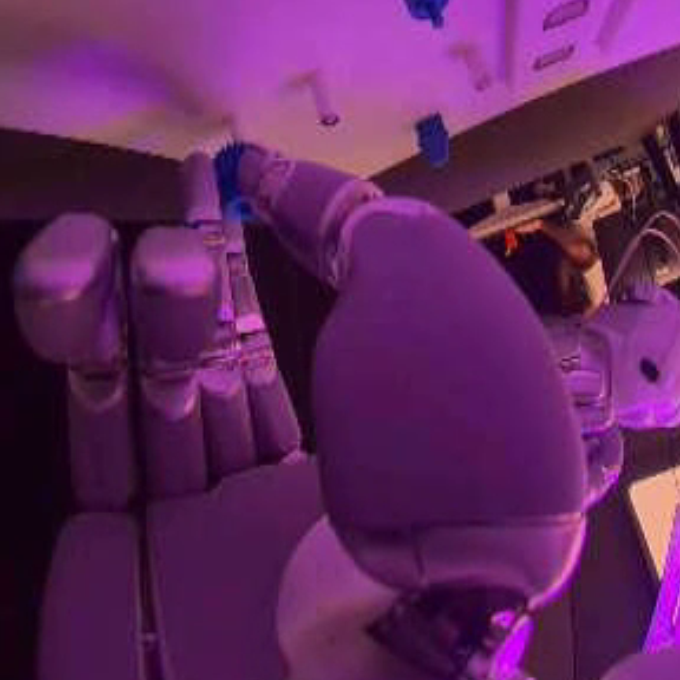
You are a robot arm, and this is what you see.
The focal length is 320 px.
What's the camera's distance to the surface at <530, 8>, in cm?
~8.4cm
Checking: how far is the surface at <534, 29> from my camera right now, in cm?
~9.7cm
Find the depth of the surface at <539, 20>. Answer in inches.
~3.6in
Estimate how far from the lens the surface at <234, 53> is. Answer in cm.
~8.5cm
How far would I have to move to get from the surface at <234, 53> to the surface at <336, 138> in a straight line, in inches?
~3.7in
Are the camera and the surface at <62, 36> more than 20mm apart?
yes
